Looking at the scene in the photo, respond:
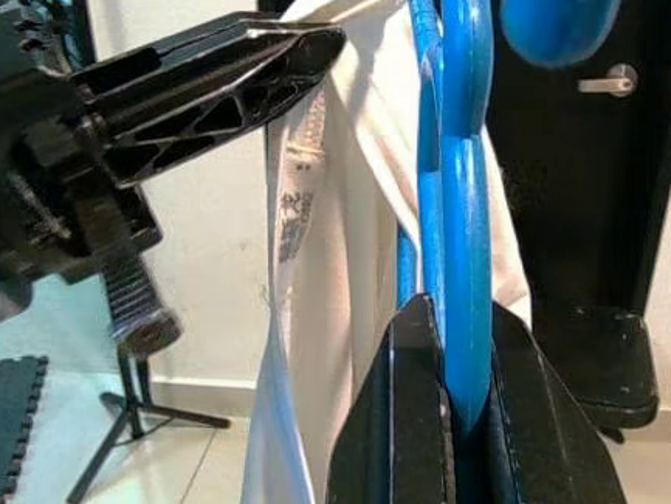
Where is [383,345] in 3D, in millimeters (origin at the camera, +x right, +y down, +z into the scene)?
(6, 12, 82)

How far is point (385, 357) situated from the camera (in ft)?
0.26

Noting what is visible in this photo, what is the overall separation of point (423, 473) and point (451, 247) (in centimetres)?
2.6

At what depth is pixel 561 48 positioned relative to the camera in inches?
2.64

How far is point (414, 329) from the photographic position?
8.3 cm

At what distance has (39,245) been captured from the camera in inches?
6.45

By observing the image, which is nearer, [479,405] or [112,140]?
[479,405]

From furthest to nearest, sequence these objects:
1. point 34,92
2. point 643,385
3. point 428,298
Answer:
point 643,385 → point 34,92 → point 428,298

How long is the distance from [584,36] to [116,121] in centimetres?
12.7

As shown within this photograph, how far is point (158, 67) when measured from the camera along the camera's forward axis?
0.17 meters

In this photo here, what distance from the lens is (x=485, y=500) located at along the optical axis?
0.234ft

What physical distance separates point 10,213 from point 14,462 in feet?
4.66

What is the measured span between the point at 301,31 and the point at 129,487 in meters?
1.31

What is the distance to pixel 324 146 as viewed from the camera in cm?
18.8

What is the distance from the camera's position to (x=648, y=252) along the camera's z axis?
1.00 metres

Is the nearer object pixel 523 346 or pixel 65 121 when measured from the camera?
pixel 523 346

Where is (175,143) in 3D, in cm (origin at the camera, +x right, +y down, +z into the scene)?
(-4.3, -3.0, 17.3)

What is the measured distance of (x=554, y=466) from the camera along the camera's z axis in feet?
0.21

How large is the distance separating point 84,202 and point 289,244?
0.06 metres

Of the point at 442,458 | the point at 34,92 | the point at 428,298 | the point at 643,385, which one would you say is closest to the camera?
the point at 442,458

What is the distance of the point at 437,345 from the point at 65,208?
0.12m

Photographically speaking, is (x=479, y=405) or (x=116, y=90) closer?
(x=479, y=405)

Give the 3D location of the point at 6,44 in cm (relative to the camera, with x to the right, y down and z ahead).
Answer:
(-7.9, -5.1, 15.7)
